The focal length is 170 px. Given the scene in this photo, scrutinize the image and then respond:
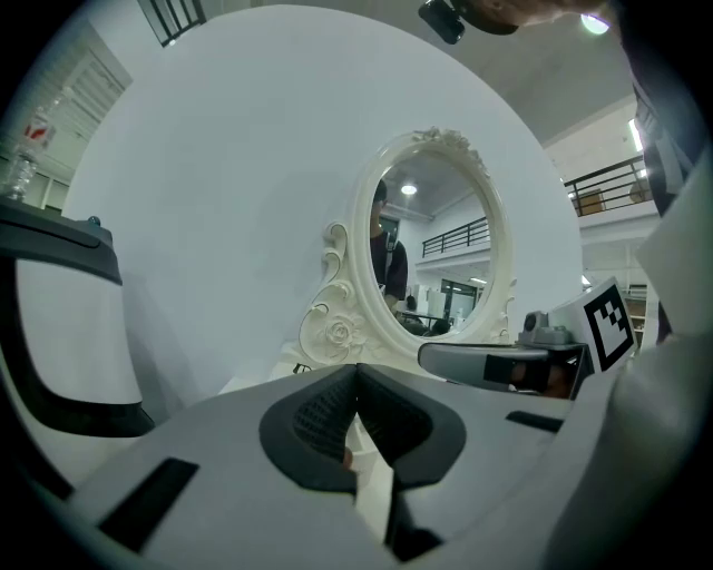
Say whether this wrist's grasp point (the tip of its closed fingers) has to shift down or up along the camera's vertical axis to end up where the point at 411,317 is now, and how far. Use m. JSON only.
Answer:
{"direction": "down", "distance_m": 0.041}

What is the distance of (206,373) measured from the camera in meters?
0.340

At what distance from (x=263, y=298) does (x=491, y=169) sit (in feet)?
2.757

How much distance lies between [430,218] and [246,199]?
0.494 m

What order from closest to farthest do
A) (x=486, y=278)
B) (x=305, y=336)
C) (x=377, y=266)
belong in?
(x=305, y=336), (x=377, y=266), (x=486, y=278)

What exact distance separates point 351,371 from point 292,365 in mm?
294

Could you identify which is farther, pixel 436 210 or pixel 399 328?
pixel 436 210

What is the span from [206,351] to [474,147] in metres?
1.045

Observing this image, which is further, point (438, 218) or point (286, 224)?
point (438, 218)

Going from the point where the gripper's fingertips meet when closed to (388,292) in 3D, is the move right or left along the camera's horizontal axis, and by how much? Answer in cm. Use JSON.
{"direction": "right", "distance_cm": 7.7}

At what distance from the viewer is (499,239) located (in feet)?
1.527

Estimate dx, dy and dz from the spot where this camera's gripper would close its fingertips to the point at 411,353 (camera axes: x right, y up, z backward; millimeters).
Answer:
(130, -118, -268)

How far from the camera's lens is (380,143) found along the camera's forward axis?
0.385 meters

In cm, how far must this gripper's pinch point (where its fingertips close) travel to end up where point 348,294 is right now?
24.9

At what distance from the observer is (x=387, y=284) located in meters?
0.418

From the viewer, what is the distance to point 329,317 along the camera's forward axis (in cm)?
35.7

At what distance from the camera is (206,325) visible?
34.0cm

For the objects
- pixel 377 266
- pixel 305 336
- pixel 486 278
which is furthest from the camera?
pixel 486 278

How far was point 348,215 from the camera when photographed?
0.358m

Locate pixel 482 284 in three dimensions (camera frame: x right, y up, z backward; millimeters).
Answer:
(423, -7, -479)

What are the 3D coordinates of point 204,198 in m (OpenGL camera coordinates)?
(-0.391, 0.219, -0.328)

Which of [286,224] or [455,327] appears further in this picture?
[455,327]

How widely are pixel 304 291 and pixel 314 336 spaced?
10.7 centimetres

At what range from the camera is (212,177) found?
32.8cm

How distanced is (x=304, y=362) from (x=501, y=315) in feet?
1.950

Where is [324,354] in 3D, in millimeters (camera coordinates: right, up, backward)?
(-65, -159, -351)

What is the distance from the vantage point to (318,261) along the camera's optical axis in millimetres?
384
